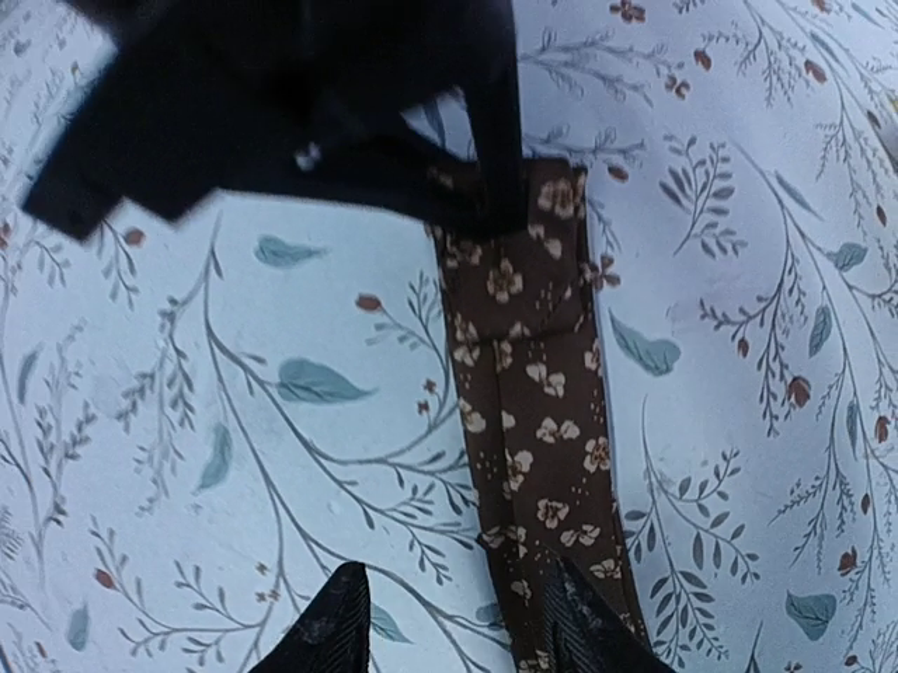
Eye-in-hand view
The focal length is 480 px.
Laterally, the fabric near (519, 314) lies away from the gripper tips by 2 cm to the right.
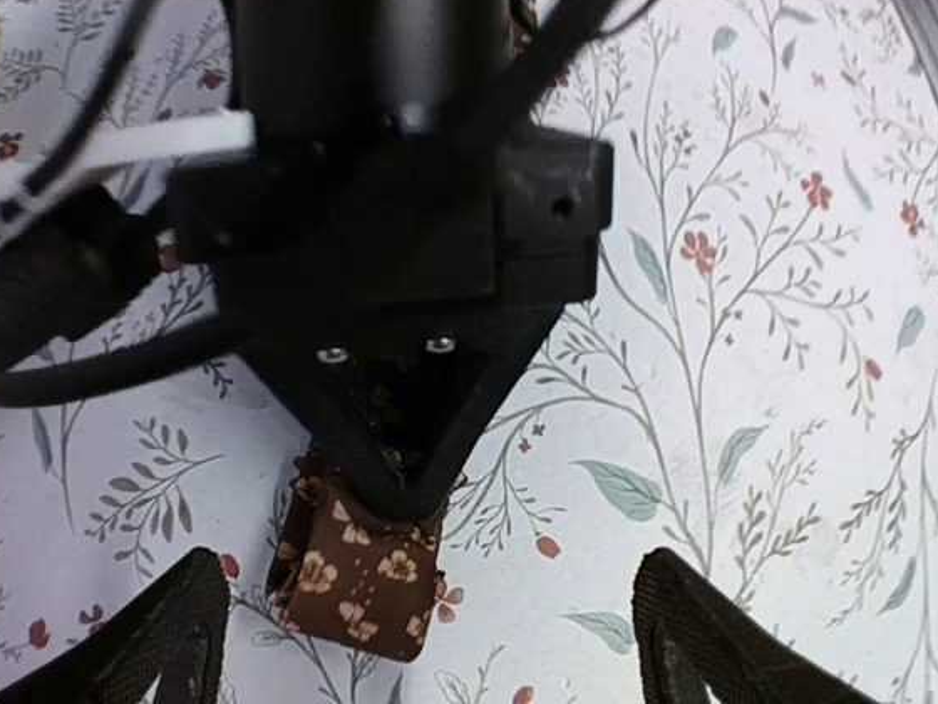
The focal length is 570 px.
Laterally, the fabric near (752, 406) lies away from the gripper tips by 11 cm to the right.
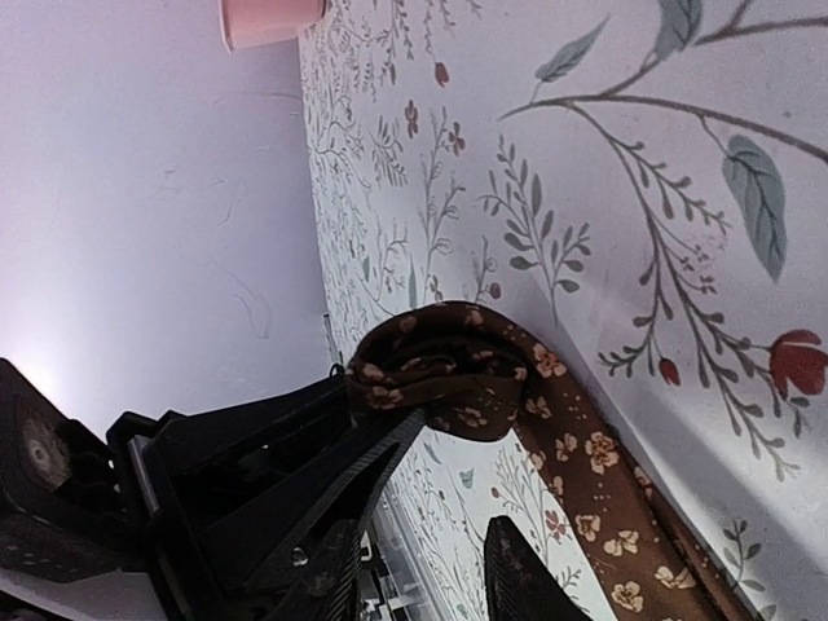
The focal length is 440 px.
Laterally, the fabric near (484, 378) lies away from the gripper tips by 2 cm to the right.
